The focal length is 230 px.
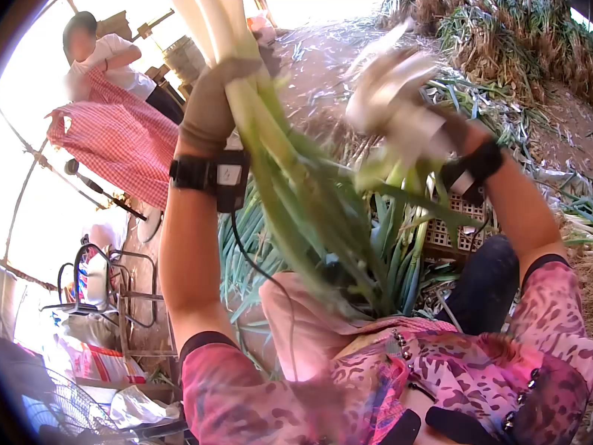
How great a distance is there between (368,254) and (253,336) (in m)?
0.882

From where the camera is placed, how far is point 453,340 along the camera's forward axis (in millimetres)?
224

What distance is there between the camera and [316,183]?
0.335 meters

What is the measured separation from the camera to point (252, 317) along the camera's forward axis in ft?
3.609

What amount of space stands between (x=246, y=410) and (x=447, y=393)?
0.185m

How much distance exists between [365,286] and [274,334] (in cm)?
26.8

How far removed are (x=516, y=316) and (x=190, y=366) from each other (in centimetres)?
36.5

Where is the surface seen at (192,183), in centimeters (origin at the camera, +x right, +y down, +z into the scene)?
(-11.4, -4.2, 23.0)

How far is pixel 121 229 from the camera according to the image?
2.127 m

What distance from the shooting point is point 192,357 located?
0.182 m

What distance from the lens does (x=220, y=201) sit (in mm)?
246

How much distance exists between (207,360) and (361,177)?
0.945 feet

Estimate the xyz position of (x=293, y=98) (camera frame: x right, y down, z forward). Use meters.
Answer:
(-0.053, -1.135, 1.892)

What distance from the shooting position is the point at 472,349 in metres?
0.188

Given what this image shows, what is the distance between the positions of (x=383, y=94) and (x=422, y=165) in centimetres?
13.5

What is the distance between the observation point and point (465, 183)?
22.2 cm

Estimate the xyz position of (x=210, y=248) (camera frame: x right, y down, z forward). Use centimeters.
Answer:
(-10.0, 2.9, 25.3)

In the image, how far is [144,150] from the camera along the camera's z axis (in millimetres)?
759
